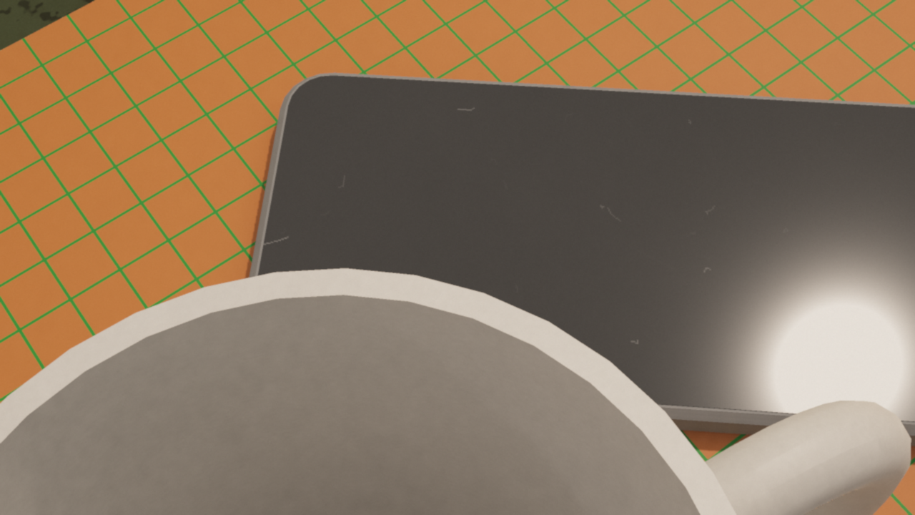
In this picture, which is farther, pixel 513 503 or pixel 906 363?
pixel 906 363

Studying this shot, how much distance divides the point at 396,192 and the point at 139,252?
53 mm

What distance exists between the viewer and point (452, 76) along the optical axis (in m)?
0.262

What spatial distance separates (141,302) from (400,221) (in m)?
0.053

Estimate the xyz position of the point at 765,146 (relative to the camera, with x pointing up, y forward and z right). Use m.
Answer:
(0.022, 0.242, 0.062)

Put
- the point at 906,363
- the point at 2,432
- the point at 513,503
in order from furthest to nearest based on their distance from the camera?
the point at 906,363, the point at 513,503, the point at 2,432

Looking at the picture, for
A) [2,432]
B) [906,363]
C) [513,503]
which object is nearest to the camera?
[2,432]

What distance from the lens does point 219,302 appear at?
12.1 cm

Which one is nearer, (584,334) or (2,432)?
(2,432)

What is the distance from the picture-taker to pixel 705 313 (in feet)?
0.737

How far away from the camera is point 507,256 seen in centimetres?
23.1

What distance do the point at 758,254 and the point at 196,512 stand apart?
0.121 metres

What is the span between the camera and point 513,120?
24.6cm

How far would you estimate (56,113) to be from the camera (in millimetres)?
259

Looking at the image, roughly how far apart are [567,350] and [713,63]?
0.160 metres

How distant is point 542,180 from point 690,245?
0.104 feet

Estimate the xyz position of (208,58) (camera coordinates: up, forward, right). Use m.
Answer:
(0.044, 0.265, -0.055)

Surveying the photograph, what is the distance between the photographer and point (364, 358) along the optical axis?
13.5cm

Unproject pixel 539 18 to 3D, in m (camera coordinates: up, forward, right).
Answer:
(0.053, 0.269, 0.018)

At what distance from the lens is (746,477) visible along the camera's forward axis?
0.125m

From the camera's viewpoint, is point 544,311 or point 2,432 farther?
point 544,311

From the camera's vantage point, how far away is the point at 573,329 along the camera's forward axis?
223 millimetres

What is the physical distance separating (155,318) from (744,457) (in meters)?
0.062
